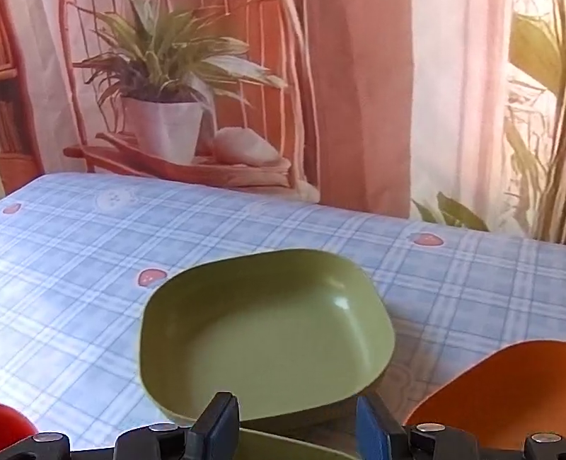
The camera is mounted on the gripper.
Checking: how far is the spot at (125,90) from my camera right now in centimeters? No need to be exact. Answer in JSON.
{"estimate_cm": 69}
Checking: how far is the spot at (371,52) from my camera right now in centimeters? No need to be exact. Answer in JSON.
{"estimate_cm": 51}
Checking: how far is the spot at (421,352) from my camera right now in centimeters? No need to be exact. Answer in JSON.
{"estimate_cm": 32}
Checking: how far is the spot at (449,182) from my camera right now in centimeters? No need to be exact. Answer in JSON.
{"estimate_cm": 53}
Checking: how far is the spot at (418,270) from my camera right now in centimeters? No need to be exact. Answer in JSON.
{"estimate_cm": 40}
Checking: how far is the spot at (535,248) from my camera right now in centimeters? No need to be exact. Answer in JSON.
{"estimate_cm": 42}
